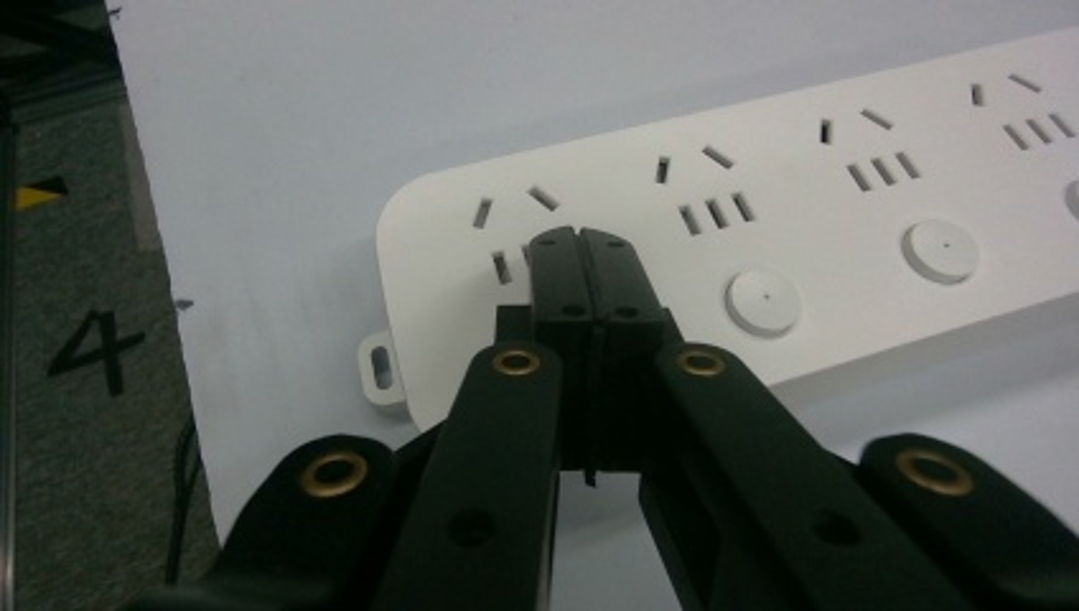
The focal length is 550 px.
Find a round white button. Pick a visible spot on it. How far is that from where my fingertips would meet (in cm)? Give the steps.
Where the fingertips would meet: pixel (589, 315), depth ~ 11.2 cm
Round white button: pixel (937, 243), depth ~ 11.7 cm
Forward = object depth - fingertip depth = 11.7 - 11.2 = 0.5 cm
Right of the fingertips ~ 7.5 cm
Down from the fingertips ~ -1.5 cm
Straight-line distance = sqrt(forward**2 + right**2 + down**2) = sqrt(0.5**2 + 7.5**2 + (-1.5)**2) = 7.7 cm
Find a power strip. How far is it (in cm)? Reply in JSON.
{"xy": [843, 215], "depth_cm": 12.3}
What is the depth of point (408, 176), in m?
0.168
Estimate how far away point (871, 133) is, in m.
0.132
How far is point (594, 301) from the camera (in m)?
0.087
